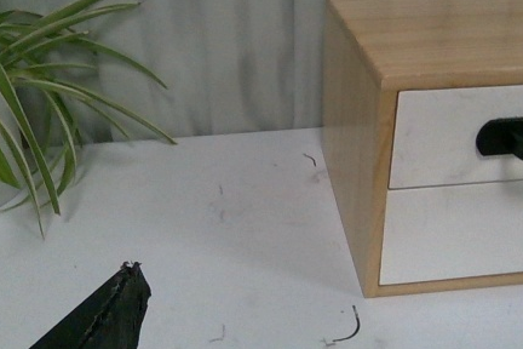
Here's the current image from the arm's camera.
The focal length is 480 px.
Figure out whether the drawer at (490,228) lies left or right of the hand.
Pretty sure it's right.
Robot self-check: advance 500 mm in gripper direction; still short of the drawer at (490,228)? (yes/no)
No
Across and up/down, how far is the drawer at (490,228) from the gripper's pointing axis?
Move 162 mm right and 177 mm down.
